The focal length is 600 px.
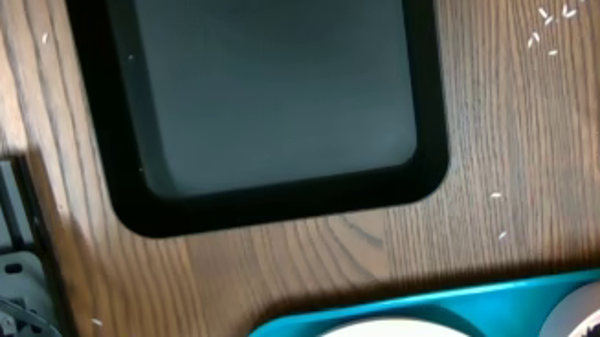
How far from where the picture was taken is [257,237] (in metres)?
0.377

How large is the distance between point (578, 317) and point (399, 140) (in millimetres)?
144

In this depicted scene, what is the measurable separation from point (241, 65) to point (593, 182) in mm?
227

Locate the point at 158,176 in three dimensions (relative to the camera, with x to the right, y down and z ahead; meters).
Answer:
(-0.087, 0.005, 0.366)

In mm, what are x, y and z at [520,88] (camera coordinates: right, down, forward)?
(131, -48, 353)

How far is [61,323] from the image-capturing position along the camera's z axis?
0.368 metres

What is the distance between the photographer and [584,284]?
0.377 meters

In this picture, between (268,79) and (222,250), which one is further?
(222,250)

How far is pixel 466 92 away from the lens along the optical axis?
353mm

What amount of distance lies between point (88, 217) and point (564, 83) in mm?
301

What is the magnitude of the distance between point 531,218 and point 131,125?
9.96 inches

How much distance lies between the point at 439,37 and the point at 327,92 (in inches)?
2.86

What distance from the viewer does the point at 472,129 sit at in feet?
1.178

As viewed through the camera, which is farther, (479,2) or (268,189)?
(268,189)

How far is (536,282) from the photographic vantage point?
37.6 centimetres

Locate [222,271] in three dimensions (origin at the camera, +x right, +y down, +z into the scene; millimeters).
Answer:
(-49, 65, 383)

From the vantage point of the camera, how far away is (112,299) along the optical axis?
0.387 metres

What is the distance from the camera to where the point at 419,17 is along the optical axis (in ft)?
1.119

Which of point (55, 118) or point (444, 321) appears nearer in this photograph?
point (55, 118)

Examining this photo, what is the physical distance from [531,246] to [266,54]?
20.5cm

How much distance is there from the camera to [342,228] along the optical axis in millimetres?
375
